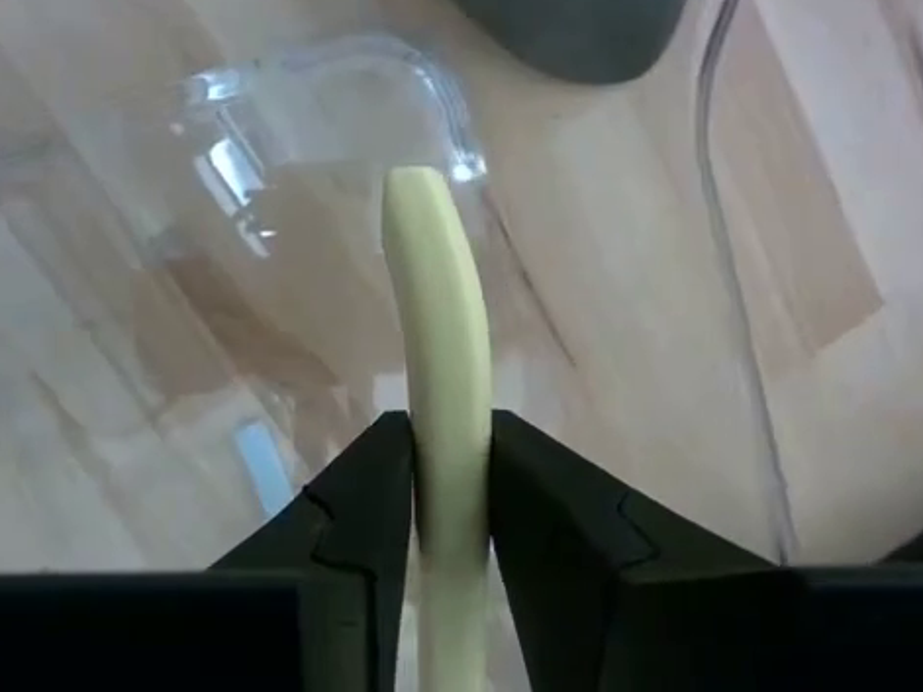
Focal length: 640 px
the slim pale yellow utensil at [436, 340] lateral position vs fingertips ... left by 0.5 centimeters
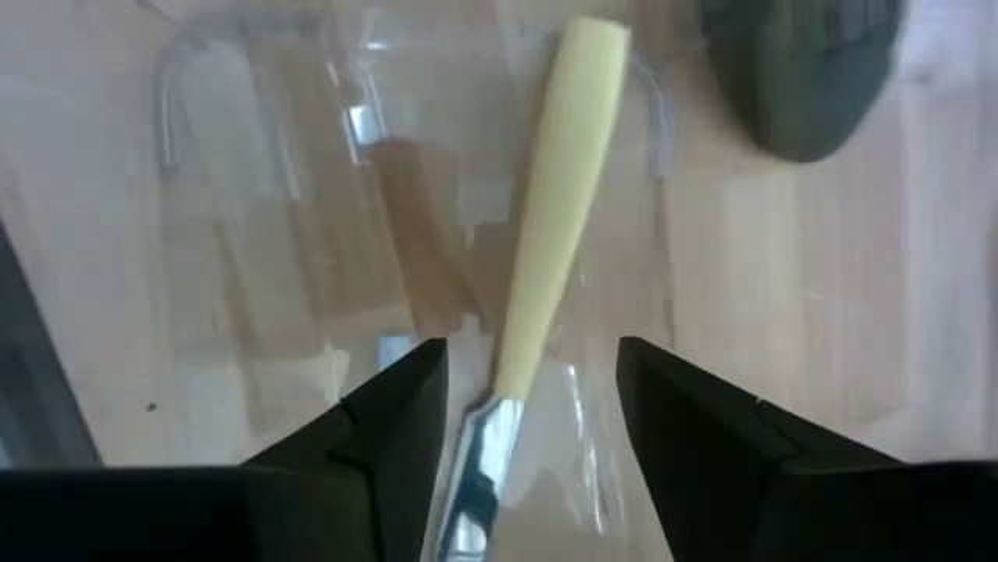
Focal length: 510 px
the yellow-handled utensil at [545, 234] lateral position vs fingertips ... right by 0.3 centimeters
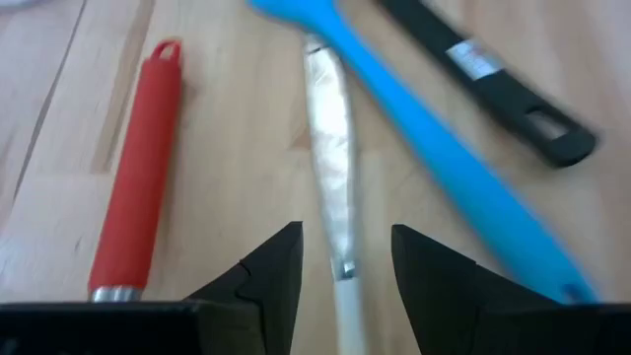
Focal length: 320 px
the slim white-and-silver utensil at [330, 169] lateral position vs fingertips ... left by 0.5 centimeters
